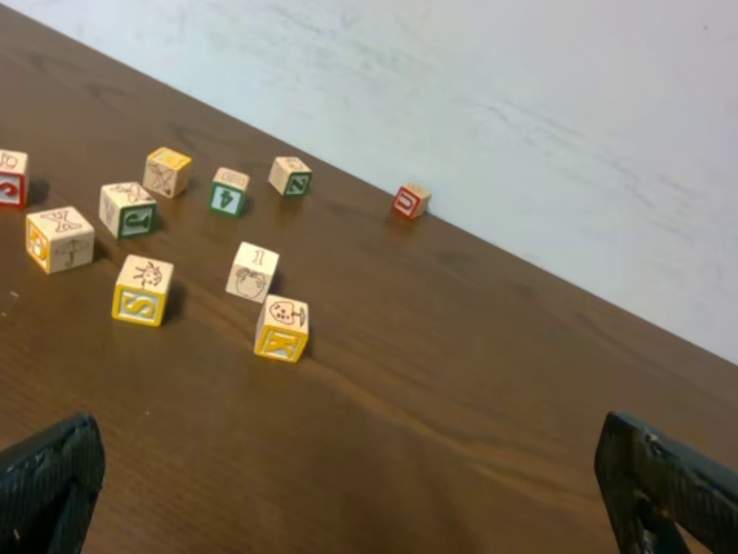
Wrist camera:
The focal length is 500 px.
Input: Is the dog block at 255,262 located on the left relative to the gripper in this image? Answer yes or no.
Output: yes
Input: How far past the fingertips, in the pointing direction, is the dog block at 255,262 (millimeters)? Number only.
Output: 263
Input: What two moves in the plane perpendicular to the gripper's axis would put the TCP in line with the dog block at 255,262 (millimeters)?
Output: 64 to the left; 72 down
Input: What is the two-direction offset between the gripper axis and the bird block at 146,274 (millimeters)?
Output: 123 to the left; 59 down
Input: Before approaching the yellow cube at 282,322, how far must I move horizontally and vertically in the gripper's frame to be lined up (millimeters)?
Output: 40 to the left; 92 down
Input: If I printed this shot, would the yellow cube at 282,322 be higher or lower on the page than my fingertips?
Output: higher
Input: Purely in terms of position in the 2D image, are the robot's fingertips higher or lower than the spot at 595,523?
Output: higher
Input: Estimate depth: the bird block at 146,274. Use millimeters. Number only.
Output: 312
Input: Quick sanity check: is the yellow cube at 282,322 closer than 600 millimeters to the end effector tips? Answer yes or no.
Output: yes
